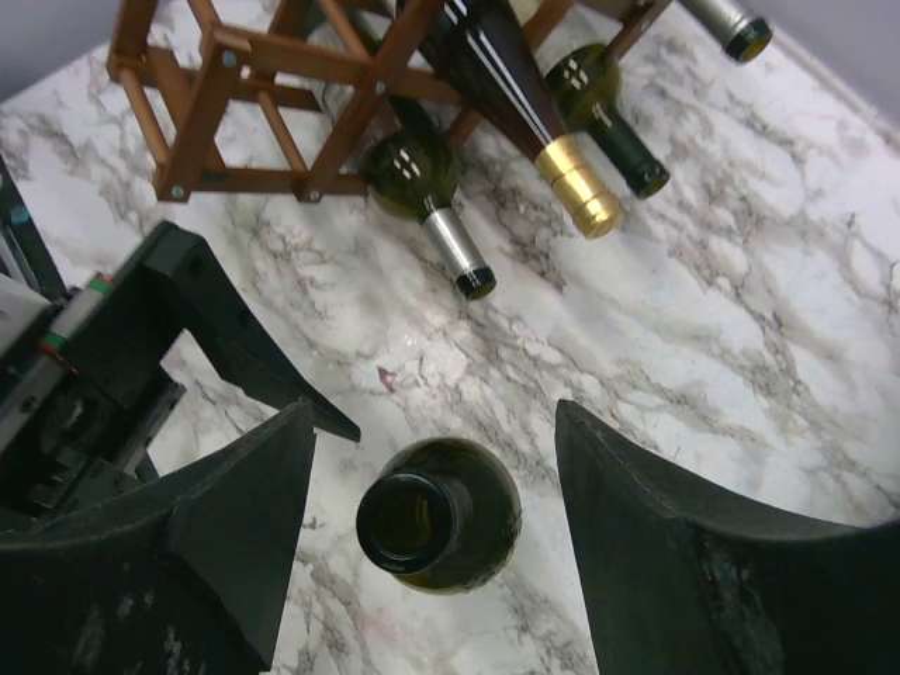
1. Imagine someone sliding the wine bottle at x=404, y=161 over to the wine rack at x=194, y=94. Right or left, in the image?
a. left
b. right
a. left
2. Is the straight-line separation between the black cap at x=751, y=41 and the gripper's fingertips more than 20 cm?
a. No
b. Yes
b. Yes
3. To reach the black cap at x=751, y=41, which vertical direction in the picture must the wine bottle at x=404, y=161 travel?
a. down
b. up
b. up
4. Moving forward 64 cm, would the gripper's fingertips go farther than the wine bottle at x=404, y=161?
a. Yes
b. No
a. Yes
